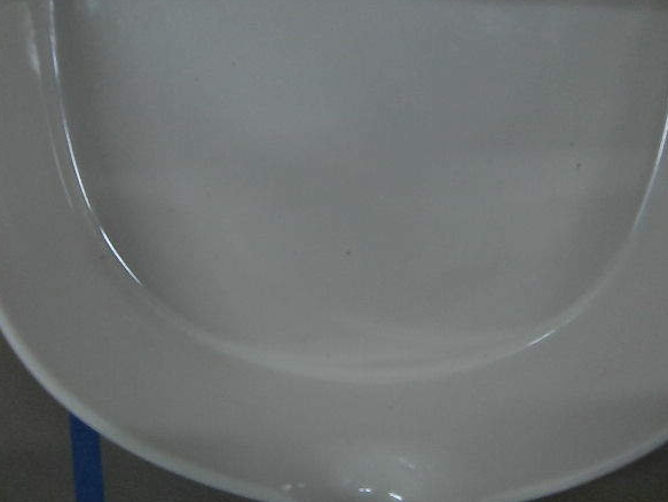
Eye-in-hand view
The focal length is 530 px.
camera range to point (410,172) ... 0.179 m.
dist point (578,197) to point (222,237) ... 0.121 m.
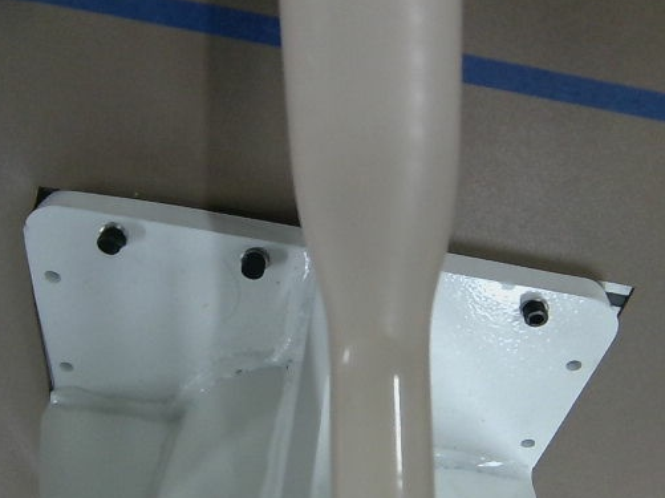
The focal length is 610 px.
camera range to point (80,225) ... 0.255 m.
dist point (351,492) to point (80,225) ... 0.185 m.
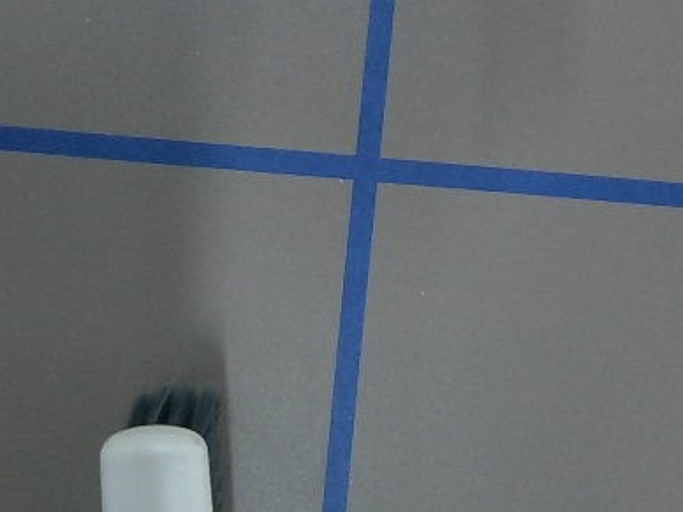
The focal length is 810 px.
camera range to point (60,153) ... 0.325 m.
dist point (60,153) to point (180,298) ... 0.076 m.
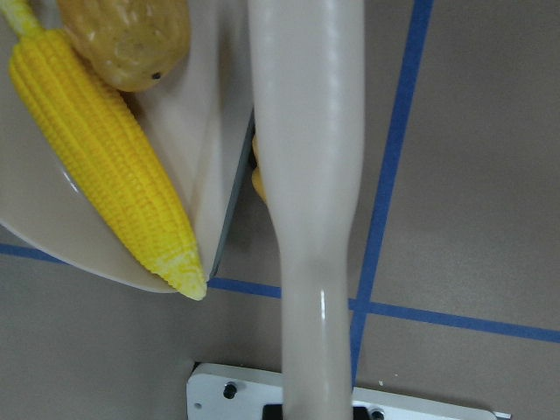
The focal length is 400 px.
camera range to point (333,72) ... 0.121 m.
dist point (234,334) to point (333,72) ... 0.259 m.
